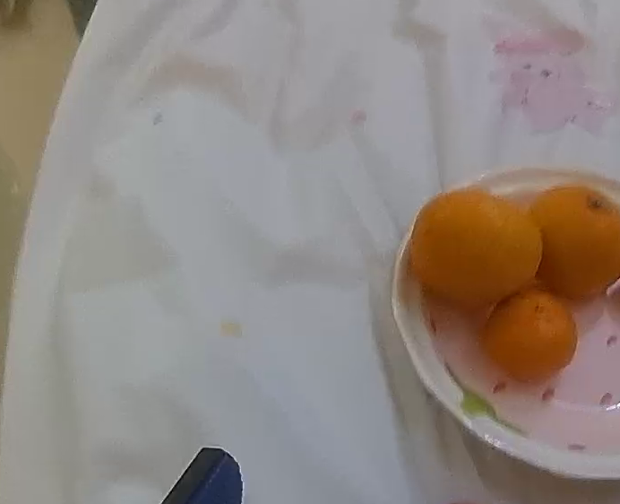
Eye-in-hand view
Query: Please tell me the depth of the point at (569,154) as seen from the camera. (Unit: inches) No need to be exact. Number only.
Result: 13
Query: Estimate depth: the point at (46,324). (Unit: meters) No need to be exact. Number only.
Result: 0.31
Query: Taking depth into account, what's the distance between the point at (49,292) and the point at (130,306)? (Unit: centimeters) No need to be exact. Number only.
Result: 8
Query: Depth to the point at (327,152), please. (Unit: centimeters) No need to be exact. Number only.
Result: 34
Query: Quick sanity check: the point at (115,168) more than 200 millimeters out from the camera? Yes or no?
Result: yes
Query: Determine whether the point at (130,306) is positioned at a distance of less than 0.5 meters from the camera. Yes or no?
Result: yes
